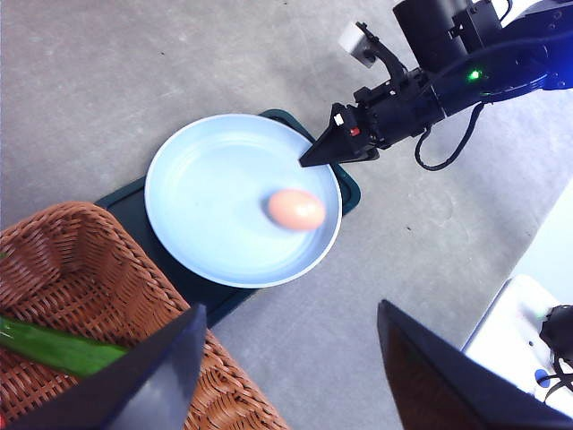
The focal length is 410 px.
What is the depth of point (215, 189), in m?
0.443
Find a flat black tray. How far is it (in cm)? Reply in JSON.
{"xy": [225, 300], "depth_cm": 39.1}
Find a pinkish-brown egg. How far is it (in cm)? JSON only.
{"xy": [295, 209], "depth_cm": 43.3}
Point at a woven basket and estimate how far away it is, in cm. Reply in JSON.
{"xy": [72, 287], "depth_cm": 35.4}
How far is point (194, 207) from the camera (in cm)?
42.5
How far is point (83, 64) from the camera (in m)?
0.475
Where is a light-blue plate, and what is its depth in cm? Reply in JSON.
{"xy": [216, 198], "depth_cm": 43.9}
